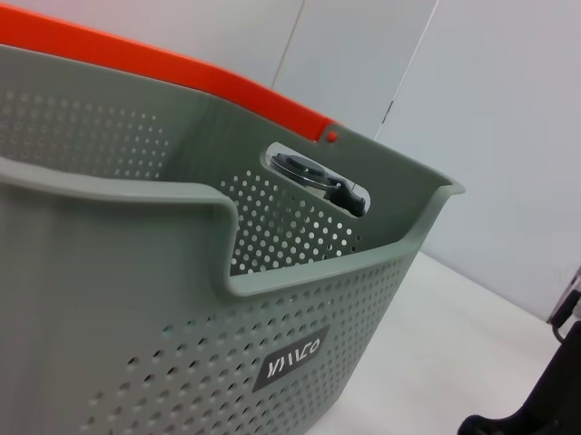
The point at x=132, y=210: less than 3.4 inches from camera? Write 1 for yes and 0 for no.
0
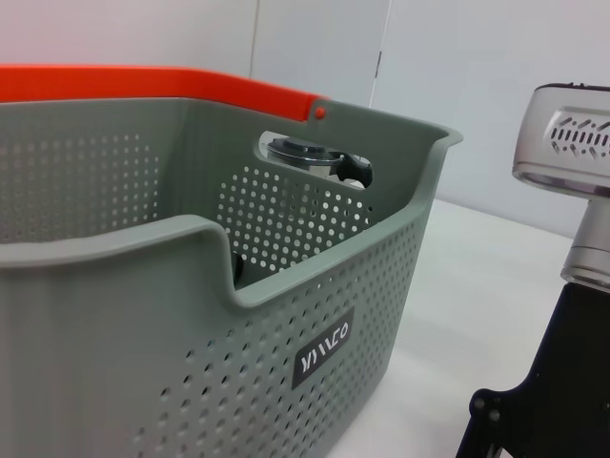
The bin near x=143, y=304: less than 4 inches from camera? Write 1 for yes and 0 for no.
0
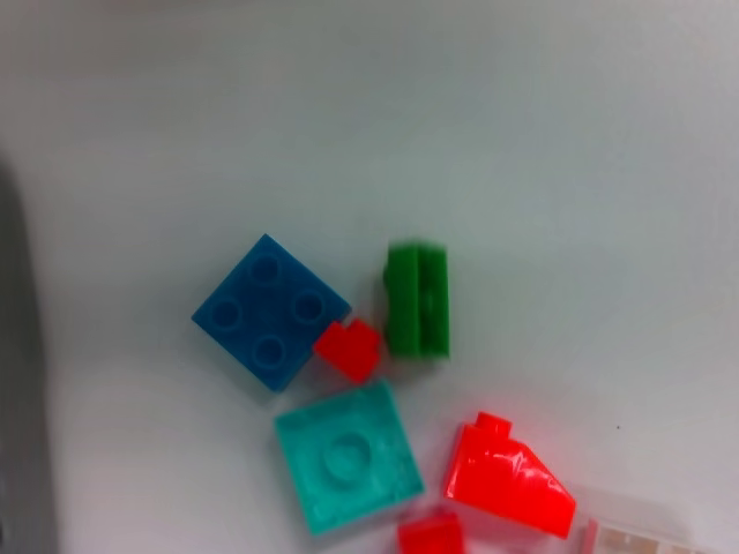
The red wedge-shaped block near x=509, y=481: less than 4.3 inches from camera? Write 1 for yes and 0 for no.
0
